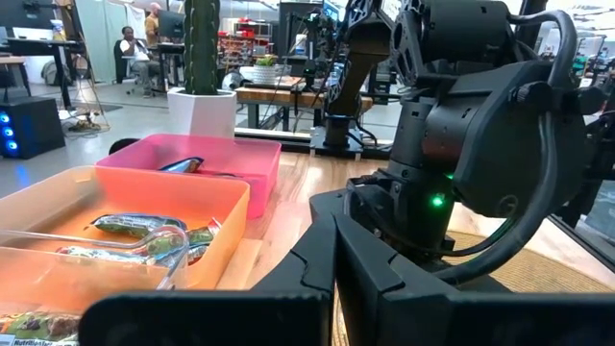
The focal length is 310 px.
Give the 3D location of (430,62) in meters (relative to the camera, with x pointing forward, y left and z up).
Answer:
(0.217, -0.084, 0.079)

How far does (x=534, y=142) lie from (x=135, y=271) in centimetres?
30.8

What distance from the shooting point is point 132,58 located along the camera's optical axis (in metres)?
4.41

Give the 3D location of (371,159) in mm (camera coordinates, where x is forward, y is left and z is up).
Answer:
(760, -150, 41)

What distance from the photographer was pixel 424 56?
21.7 centimetres

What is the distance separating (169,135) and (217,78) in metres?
0.16

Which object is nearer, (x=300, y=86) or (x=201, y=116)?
(x=201, y=116)

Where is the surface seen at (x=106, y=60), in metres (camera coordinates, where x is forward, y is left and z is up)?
(4.270, 2.825, 1.605)

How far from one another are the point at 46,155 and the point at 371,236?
3720mm

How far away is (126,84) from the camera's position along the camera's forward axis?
15.104 ft

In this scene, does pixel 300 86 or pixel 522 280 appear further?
pixel 300 86

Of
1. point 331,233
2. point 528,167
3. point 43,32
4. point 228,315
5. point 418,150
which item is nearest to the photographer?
point 228,315

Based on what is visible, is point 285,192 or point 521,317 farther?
point 285,192

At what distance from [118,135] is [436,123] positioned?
12.036 ft

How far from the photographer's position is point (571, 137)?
160 mm

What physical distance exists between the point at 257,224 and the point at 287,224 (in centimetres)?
4.4

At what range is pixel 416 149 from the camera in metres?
0.23

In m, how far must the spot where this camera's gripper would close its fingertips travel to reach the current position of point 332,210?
0.12

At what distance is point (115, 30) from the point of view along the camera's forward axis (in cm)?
423.0

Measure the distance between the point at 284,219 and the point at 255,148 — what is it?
0.678 feet

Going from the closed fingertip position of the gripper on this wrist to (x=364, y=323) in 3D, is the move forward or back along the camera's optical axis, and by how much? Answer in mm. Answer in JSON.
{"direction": "back", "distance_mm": 41}

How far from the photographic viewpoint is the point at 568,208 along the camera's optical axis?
764 mm

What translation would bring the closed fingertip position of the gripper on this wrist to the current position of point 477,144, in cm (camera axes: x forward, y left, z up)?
(4.5, -7.4, 3.5)

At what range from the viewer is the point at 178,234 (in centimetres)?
32.5

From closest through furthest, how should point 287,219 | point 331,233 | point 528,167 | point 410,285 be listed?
point 410,285 → point 331,233 → point 528,167 → point 287,219

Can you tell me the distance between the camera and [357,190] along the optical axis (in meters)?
0.24

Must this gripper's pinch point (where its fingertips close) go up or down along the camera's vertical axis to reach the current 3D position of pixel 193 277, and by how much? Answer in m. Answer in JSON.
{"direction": "down", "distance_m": 0.071}
